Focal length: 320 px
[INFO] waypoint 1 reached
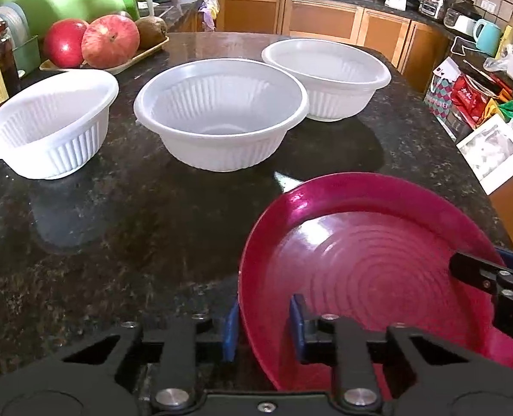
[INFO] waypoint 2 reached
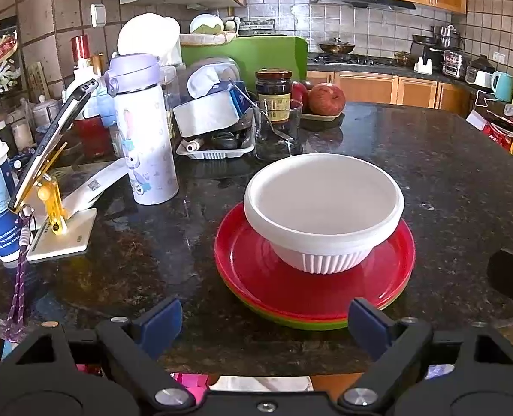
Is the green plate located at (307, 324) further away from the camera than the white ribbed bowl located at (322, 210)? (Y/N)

N

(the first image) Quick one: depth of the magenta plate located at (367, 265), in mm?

193

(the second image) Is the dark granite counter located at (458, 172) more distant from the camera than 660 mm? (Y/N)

N

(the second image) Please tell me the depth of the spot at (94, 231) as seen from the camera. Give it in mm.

374

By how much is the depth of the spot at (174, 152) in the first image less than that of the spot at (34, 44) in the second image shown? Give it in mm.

477

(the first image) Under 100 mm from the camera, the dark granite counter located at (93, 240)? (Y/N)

N

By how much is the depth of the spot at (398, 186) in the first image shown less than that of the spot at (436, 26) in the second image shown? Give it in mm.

2420

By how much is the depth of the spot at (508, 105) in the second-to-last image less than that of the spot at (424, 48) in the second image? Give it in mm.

1357

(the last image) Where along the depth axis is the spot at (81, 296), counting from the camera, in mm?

281

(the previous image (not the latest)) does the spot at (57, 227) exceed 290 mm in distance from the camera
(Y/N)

N

